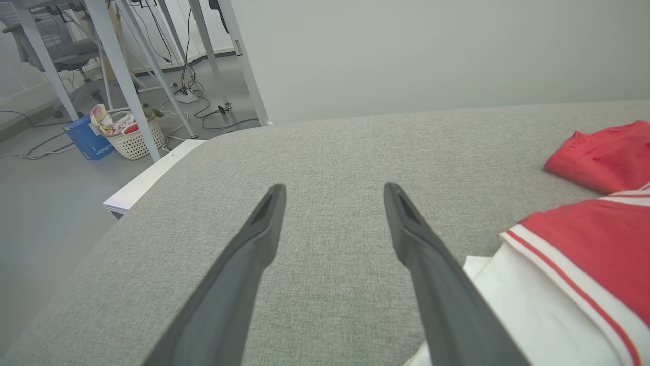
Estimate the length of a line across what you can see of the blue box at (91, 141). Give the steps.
Actual span ≈ 20.3 cm
Endpoints: (75, 121), (102, 156)
Apparent span = √((102 - 75)² + (156 - 121)²) = 44 px
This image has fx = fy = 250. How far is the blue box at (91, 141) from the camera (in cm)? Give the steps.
Distance = focal length × actual span / apparent span = 250 × 20.3 / 44 = 115.3 cm
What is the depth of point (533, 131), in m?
0.273
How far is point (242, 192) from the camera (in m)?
0.272
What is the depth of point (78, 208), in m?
0.969
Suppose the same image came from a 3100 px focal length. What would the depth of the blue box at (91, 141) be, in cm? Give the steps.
Distance = focal length × actual span / apparent span = 3100 × 20.3 / 44 = 1430.2 cm
